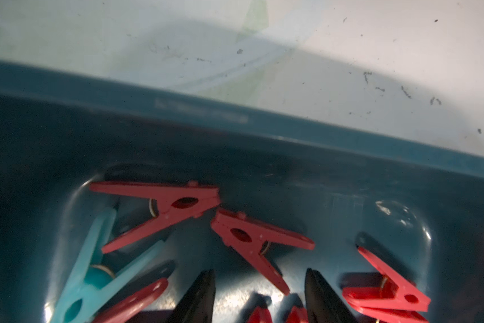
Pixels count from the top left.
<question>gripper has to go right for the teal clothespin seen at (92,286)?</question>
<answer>no</answer>
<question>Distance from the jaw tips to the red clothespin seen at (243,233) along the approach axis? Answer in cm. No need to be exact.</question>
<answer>1</answer>
